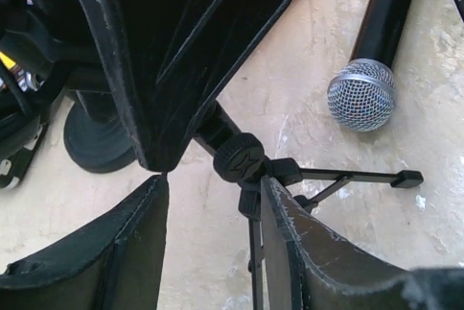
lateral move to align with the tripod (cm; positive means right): 1.1
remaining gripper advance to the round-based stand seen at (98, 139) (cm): 17.4
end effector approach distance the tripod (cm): 2.1
